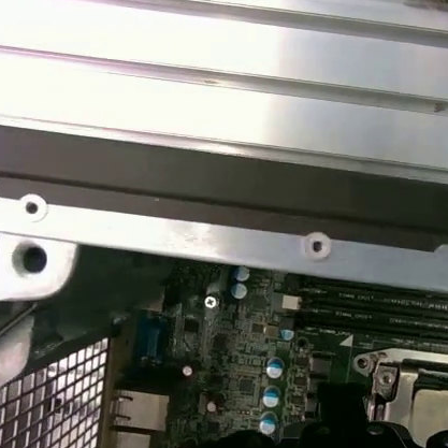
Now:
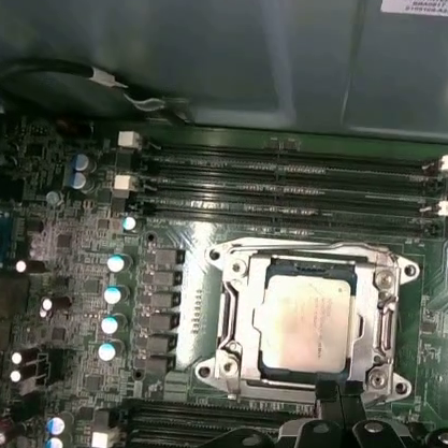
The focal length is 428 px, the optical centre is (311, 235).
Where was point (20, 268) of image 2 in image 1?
[187, 372]
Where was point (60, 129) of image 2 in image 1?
hidden
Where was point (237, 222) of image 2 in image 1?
[384, 333]
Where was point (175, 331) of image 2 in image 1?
hidden
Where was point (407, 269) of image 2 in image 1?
out of view
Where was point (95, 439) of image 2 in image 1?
out of view
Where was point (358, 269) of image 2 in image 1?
out of view
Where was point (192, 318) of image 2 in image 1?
hidden
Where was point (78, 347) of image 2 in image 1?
hidden
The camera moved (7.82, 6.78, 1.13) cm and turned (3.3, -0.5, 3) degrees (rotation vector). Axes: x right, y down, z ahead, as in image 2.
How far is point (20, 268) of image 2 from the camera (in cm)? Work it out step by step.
In image 1: (187, 372)
Lens distortion: small
Without the rotation = (187, 372) rotated by (-3.3, 0.5, -3) degrees = (197, 406)
Parallax in x = 197 - 20 = 177 px
Pixels from centre = 197 - 311 = -114 px
Depth = (focal length * move right - pixels from centre * move ahead) / parallax = (428 * 7.82 - (-114) * 1.13) / 177 = (3346.96 - (-128.82)) / 177 = 3475.78 / 177 = 19.6 cm
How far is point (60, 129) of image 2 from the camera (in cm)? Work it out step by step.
In image 1: hidden, so can't triangulate
Depth: about 21.0 cm
